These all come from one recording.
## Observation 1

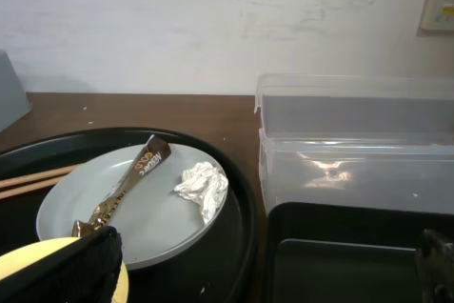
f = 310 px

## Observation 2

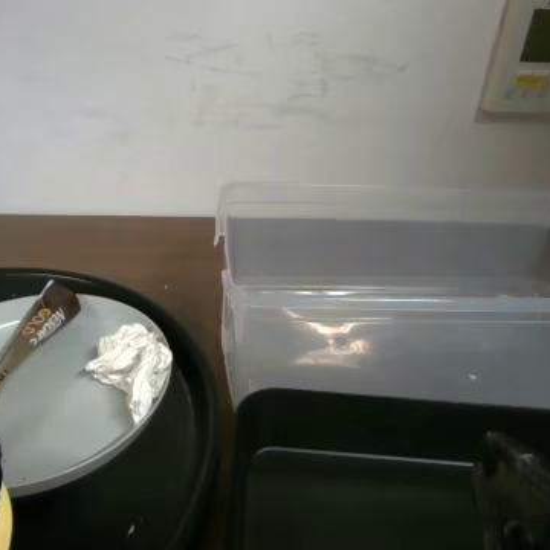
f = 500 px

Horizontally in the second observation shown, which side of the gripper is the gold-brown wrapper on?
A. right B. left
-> B
